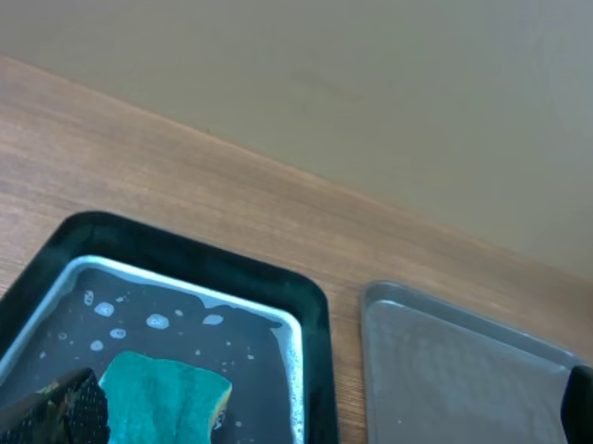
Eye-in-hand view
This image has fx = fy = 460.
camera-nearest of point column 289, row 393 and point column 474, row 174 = point column 289, row 393
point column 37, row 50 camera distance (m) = 0.562
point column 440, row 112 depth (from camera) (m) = 0.588
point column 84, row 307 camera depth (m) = 0.300
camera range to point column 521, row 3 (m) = 0.518
